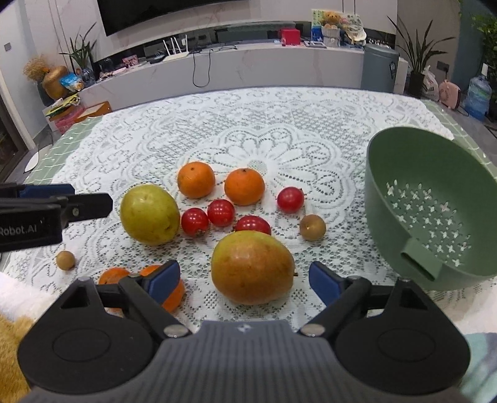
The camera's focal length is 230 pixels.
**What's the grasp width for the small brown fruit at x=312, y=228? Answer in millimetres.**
Roughly 27 millimetres.

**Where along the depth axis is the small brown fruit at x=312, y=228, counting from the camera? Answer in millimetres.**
Roughly 218 millimetres from the viewpoint.

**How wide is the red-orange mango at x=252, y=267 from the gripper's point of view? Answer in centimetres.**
Looks like 6.6 centimetres.

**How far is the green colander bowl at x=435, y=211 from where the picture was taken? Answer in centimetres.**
About 23.2 centimetres from the camera.

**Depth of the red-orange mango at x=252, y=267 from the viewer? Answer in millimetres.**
Maybe 163 millimetres.

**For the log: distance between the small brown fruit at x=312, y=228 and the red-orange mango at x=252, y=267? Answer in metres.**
Straight line: 0.084 metres.

